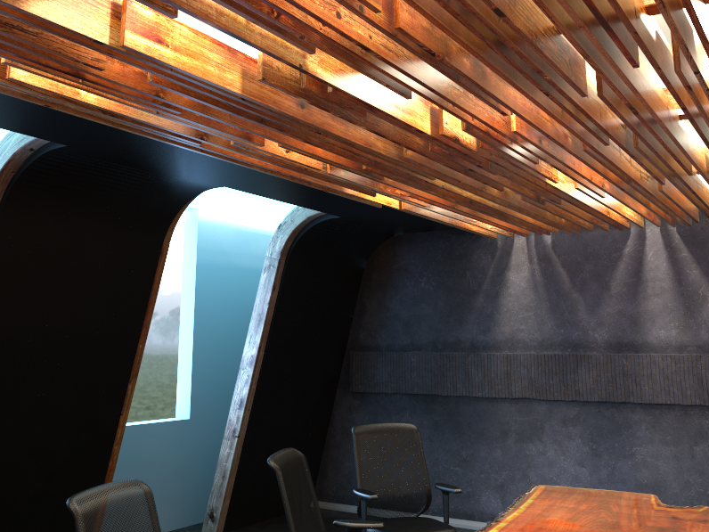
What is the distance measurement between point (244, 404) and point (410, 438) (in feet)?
7.48

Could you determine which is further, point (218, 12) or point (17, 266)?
point (17, 266)

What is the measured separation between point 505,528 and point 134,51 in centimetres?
327

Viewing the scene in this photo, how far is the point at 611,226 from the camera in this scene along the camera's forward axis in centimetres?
786

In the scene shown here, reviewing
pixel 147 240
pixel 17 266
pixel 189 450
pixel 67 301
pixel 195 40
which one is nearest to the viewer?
pixel 195 40

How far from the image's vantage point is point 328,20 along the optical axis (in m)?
2.68

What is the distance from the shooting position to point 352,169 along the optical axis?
5.00 meters

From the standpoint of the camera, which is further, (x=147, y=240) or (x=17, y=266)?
(x=147, y=240)

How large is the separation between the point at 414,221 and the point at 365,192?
2292 mm

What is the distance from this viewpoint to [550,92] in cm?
351

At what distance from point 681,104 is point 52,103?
9.80 ft

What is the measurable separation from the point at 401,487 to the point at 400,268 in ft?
11.2

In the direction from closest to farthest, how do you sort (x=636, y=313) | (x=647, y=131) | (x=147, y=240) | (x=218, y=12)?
(x=218, y=12), (x=647, y=131), (x=147, y=240), (x=636, y=313)

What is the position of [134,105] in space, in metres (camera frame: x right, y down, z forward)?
(-1.05, -0.76, 3.63)

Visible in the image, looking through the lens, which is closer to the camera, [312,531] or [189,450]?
[312,531]

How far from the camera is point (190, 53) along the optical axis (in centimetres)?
317

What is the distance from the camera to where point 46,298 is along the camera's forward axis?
5611 mm

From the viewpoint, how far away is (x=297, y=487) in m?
4.49

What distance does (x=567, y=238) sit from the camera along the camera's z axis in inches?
318

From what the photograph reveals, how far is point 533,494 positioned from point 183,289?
4.49 m

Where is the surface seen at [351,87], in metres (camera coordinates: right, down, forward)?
(-0.01, -0.80, 3.47)

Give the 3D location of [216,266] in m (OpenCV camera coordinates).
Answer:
(-1.56, 0.01, 8.85)

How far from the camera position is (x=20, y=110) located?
407 cm
